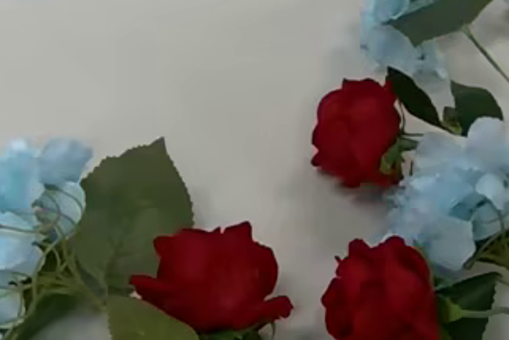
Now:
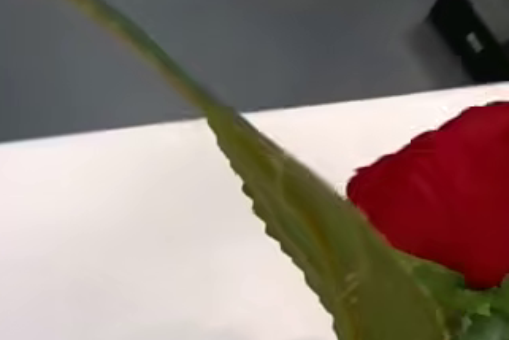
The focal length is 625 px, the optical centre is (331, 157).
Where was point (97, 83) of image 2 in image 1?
hidden
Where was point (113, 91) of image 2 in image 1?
hidden
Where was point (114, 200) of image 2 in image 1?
out of view
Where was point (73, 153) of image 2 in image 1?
out of view
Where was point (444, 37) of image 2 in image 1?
out of view
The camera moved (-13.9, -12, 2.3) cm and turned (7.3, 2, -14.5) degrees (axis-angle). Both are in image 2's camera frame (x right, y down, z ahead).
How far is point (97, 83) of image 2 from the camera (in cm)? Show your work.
Same point in image 1: hidden, so can't triangulate
Depth by eye ≈ 156.9 cm
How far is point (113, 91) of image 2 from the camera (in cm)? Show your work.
Same point in image 1: hidden, so can't triangulate
Depth by eye ≈ 157.7 cm
